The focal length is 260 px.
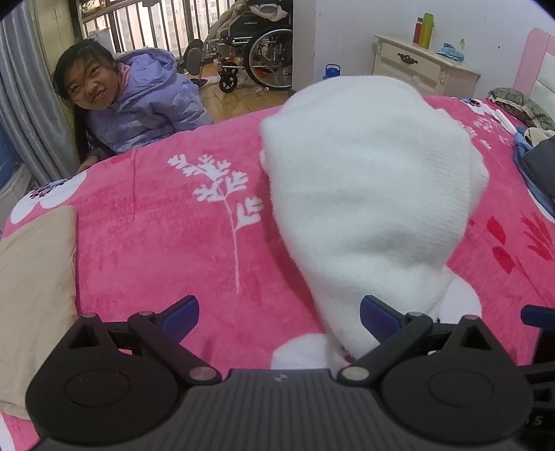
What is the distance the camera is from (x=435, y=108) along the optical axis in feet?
1.749

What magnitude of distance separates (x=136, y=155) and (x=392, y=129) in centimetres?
37.8

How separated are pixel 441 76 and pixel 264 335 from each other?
1.432m

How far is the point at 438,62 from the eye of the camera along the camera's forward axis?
2.946ft

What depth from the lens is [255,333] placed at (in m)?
0.209

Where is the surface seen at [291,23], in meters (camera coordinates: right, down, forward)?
(0.072, -1.377, 1.245)

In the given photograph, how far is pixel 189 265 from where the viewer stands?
25.0 cm

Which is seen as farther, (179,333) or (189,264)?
(189,264)

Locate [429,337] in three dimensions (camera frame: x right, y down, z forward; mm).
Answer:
(58, 39, 83)

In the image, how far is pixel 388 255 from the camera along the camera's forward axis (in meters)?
0.186

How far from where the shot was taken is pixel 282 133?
237mm

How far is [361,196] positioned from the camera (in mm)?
196

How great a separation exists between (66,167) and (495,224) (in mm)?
1627

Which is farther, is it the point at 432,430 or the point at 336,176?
the point at 336,176

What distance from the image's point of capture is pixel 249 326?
8.35 inches

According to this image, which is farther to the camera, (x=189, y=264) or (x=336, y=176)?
(x=189, y=264)

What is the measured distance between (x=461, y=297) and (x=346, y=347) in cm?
14.4

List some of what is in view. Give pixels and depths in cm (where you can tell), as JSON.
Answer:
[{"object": "cream dresser", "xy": [423, 66], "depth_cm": 99.8}, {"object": "beige pillow", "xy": [31, 295]}, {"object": "white knitted sweater", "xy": [375, 194], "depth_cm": 19.3}, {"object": "wheelchair", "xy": [257, 52], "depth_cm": 149.4}, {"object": "purple jacket", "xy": [146, 108], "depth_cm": 65.5}, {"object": "pink flowered blanket", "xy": [156, 236], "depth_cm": 27.2}]
